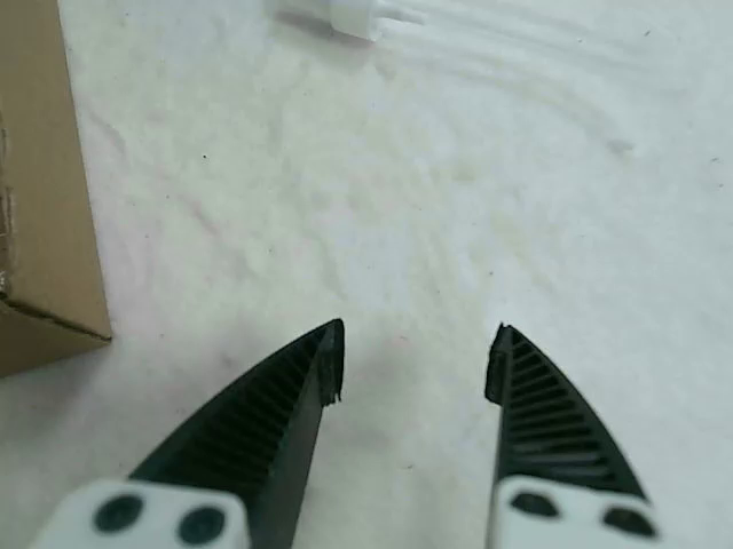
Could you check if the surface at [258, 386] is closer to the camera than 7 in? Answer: Yes
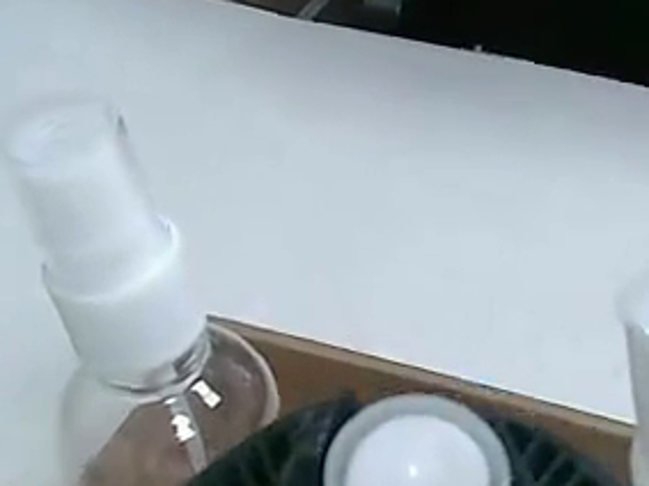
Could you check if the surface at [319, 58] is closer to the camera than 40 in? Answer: Yes
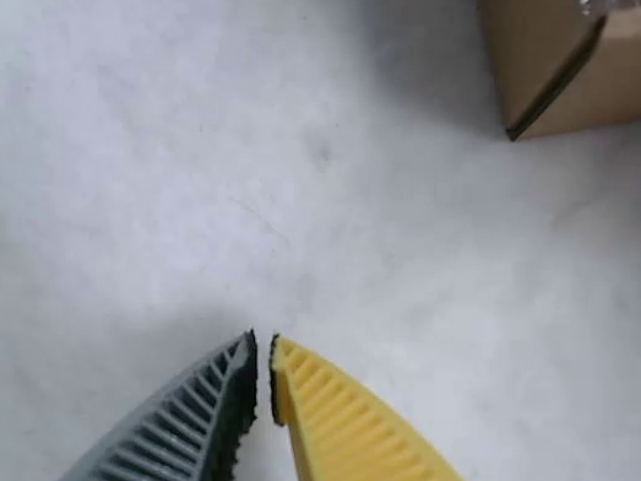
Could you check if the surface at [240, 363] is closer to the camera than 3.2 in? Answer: No
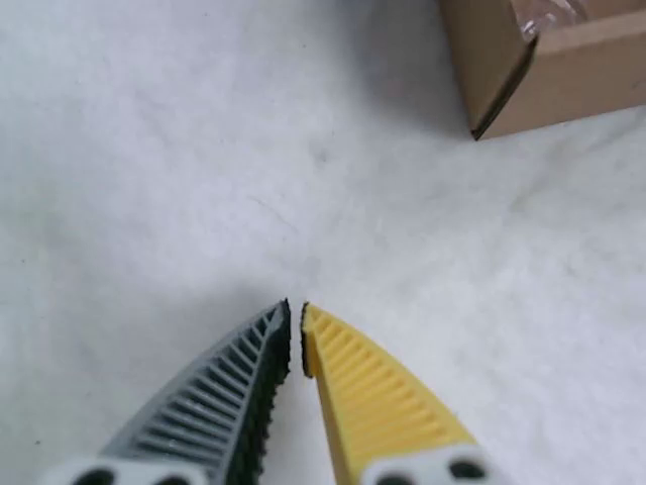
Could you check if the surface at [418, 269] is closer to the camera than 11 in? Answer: Yes
